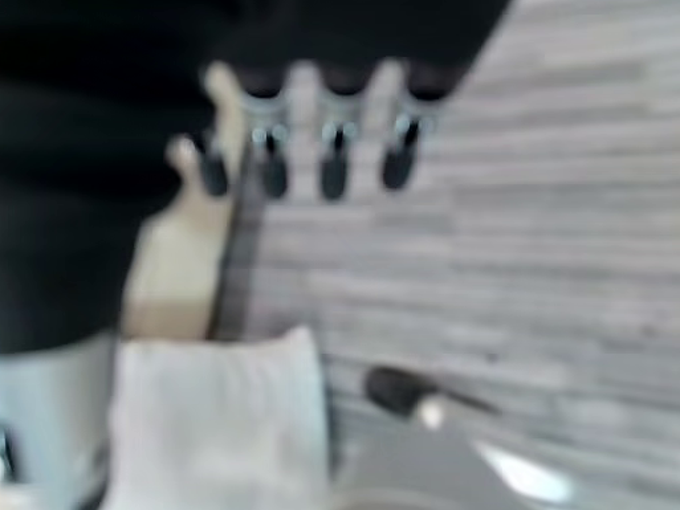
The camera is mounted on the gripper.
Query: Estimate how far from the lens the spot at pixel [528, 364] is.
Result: 0.593 meters.
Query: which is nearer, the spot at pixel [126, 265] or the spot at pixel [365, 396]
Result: The spot at pixel [126, 265].
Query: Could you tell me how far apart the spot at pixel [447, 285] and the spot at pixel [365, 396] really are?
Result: 0.211 meters.
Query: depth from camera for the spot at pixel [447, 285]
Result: 0.648 meters.
